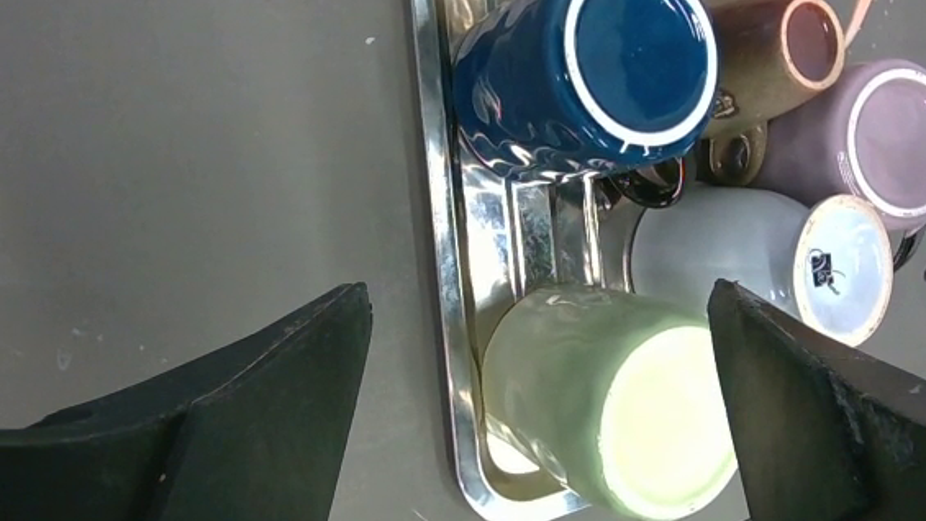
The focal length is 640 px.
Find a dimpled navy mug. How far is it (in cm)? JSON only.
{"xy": [587, 76], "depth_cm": 22.6}
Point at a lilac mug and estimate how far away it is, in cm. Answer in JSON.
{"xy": [879, 138], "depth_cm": 29.7}
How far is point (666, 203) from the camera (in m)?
0.303
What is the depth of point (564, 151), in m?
0.245
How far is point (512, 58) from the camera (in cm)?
24.1
